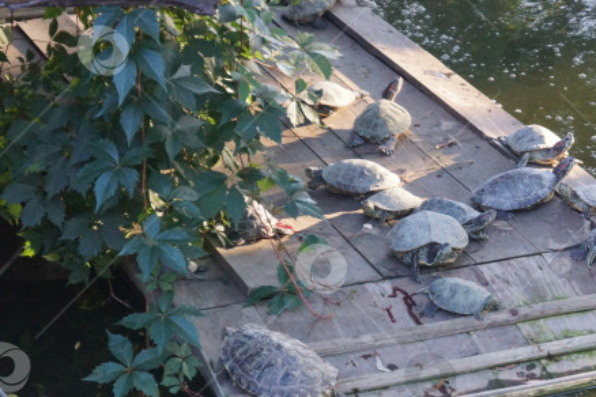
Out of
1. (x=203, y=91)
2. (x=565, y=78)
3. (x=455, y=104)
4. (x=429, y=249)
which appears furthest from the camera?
(x=565, y=78)

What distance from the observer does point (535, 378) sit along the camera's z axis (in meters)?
4.15

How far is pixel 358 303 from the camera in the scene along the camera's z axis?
4373 mm

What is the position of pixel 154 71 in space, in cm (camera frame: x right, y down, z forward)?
(-48, -43, 340)

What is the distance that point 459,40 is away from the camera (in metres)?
7.60

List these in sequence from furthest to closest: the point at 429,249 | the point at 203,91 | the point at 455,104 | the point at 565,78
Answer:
the point at 565,78 > the point at 455,104 > the point at 429,249 > the point at 203,91

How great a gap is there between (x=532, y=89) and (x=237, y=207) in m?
3.58

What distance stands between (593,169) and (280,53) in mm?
2426

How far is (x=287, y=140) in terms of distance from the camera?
18.6 ft

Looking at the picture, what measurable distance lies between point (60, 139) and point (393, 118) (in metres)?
1.95

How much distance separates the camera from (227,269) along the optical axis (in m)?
4.59

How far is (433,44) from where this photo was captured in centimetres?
756

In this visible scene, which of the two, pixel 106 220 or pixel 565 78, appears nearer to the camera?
pixel 106 220

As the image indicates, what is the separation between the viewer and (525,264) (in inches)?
180

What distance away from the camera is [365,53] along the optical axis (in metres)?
6.77

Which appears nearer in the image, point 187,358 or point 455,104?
point 187,358

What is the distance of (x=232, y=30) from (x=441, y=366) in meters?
1.67

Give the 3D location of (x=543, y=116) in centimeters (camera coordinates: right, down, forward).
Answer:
(165, -55, 653)

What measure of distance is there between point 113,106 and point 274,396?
1.27m

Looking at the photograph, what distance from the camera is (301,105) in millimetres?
4520

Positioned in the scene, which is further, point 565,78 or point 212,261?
point 565,78

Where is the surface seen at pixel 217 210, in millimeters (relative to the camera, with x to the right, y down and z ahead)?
(-320, 46, 4007)

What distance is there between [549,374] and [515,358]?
16 cm
